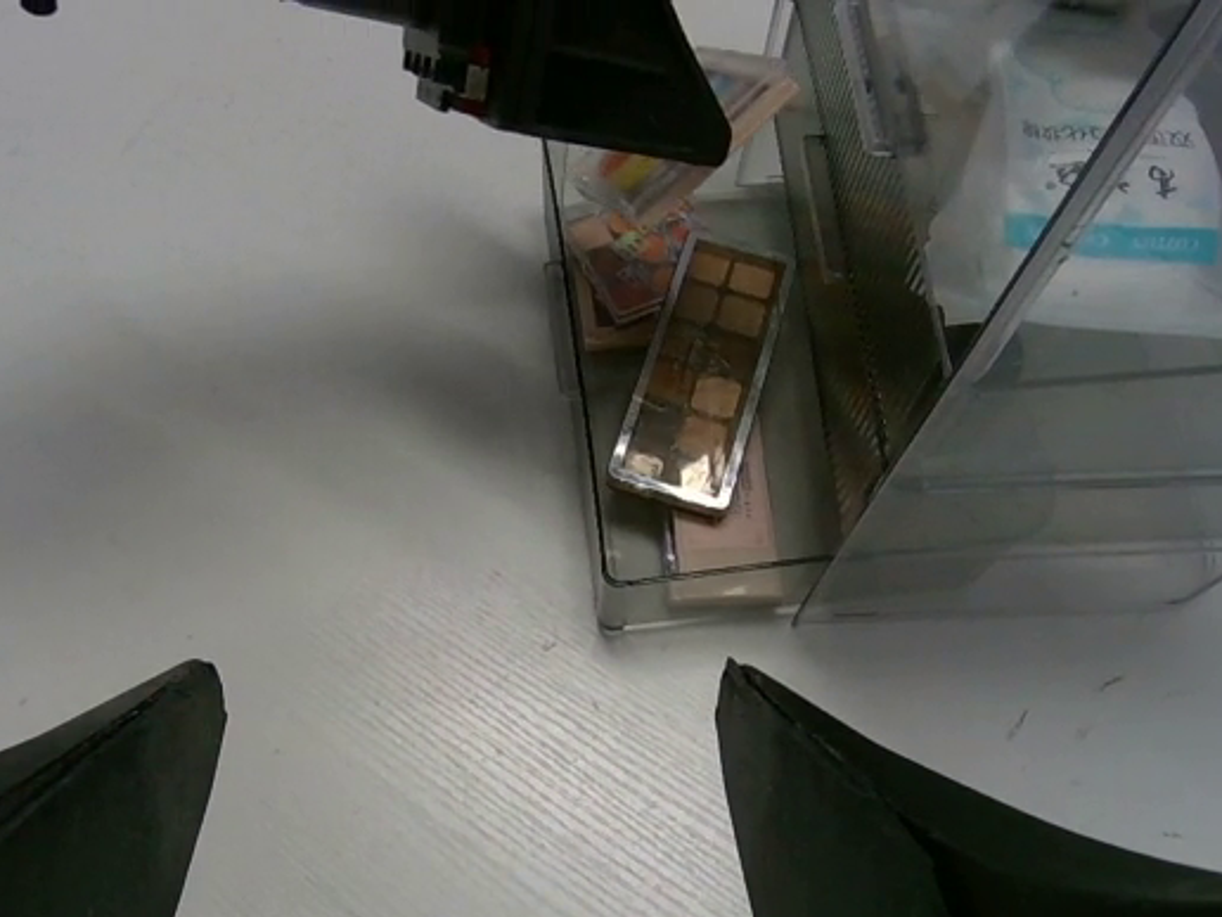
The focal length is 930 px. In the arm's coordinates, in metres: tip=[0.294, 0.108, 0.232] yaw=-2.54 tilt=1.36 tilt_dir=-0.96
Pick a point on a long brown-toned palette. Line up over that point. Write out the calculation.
Long brown-toned palette: pixel (687, 425)
Where the gripper would land: (507, 894)
Offset right in the image ≈ 0.075 m
Offset up in the image ≈ 0.181 m
Image right, in the arm's axes = (cos(yaw), sin(yaw)) = (cos(-2.54), sin(-2.54)) = (-0.824, -0.566)
Image up, in the arm's axes = (-sin(yaw), cos(yaw)) = (0.566, -0.824)
Move = offset right × image right + offset up × image up = 0.075 × (-0.824, -0.566) + 0.181 × (0.566, -0.824) = (0.041, -0.192) m
Goal = tip + move = (0.294, 0.108) + (0.041, -0.192) = (0.335, -0.084) m
Distance to move = √(0.041² + (-0.192)²) = 0.196 m
Lined up before moving (within 0.02 m)? 0.196 ≥ 0.02, so no
